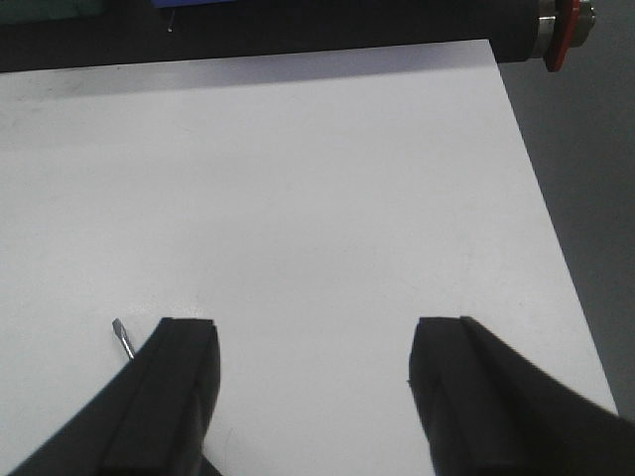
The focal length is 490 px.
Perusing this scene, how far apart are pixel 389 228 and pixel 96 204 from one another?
28.4 cm

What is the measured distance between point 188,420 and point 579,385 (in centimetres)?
32.2

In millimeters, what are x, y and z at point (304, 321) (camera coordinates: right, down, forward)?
(-10, 77, 377)

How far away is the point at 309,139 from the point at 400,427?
299 millimetres

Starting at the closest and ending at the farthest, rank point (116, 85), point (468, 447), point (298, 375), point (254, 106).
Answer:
point (468, 447) < point (298, 375) < point (254, 106) < point (116, 85)

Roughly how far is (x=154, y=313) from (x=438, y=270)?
0.23 metres

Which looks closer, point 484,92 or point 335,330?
point 335,330

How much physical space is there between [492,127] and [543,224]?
0.13 metres

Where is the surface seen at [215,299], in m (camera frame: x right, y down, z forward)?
(-0.081, 0.063, 0.399)

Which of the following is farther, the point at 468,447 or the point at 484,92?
the point at 484,92

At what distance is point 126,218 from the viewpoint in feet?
1.54

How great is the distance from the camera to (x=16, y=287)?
16.96 inches

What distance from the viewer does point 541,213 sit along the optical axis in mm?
423

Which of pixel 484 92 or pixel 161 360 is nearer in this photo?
pixel 161 360

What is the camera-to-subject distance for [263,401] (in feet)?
1.12

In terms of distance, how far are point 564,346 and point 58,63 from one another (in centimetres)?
66.7

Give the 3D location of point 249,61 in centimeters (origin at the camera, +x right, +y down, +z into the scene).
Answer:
(-8.3, -19.8, 61.5)

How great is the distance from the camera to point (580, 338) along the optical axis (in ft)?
1.14

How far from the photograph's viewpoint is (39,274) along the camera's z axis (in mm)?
438

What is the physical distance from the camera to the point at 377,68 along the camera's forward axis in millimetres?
576

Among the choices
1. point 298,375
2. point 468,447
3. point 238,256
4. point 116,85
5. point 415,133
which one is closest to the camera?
point 468,447

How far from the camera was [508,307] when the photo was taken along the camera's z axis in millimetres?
368

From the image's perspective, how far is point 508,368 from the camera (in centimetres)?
8.8
